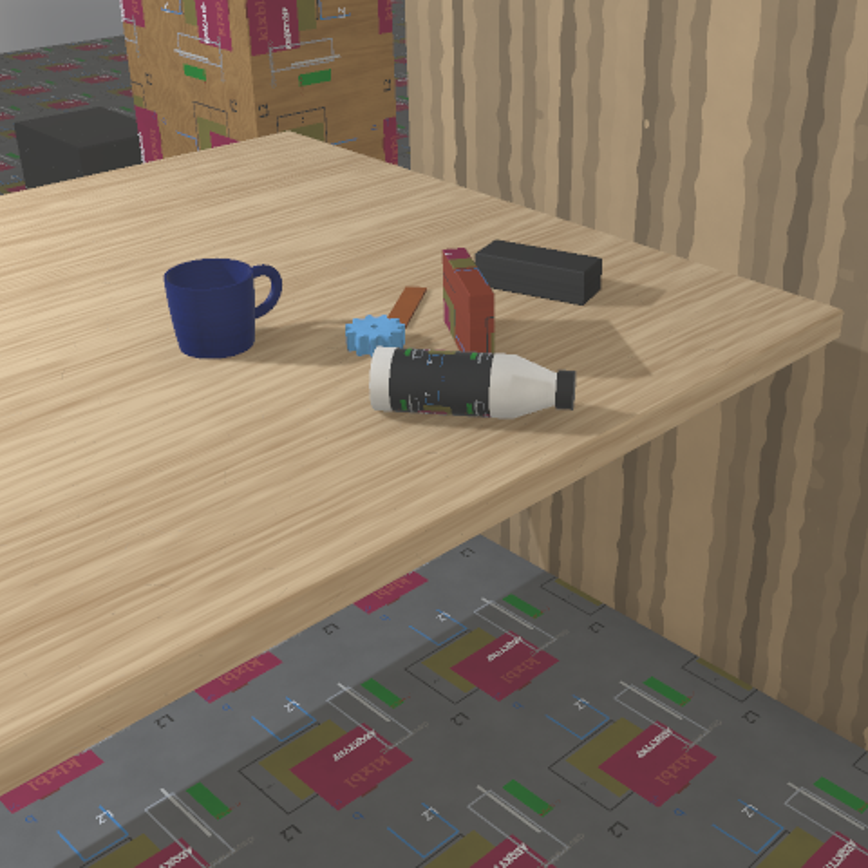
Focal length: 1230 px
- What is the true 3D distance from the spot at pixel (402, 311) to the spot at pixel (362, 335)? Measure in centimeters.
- Approximately 9 cm.
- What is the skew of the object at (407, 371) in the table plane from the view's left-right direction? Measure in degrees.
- Approximately 10 deg.
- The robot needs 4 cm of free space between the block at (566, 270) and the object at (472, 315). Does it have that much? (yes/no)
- Yes.
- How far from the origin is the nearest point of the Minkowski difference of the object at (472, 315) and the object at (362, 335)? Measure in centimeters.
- Approximately 4 cm.
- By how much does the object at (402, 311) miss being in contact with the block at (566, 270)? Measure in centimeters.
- Approximately 5 cm.
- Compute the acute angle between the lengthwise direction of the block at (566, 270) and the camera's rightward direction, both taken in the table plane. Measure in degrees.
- Approximately 29 deg.
